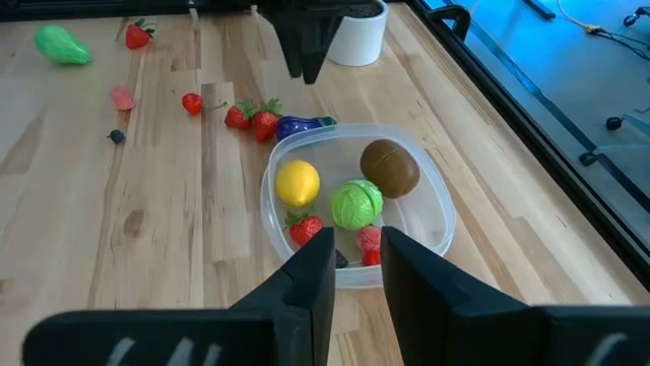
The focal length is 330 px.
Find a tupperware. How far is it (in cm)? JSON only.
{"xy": [330, 146], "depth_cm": 41.2}
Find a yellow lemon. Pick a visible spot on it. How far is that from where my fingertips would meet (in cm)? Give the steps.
Where the fingertips would meet: at (364, 241), depth ≈ 10.9 cm
Yellow lemon: at (297, 177), depth ≈ 32.8 cm
Forward = object depth - fingertip depth = 32.8 - 10.9 = 21.9 cm
Right of the fingertips ≈ -4.5 cm
Down from the fingertips ≈ -2.6 cm
Distance = √(forward² + right² + down²) = √(21.9² + (-4.5)² + (-2.6)²) = 22.5 cm
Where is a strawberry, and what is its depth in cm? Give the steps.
Pixel: (267, 116)
Edges: (260, 141), (270, 100)
Apparent span = √((270 - 260)² + (141 - 100)²) = 42 px
True span ≈ 5.4 cm
Distance from the camera = focal length · true span / apparent span = 330 · 5.4 / 42 = 42.4 cm
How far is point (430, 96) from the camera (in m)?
0.49
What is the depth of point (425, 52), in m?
0.57
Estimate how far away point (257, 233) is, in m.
0.33
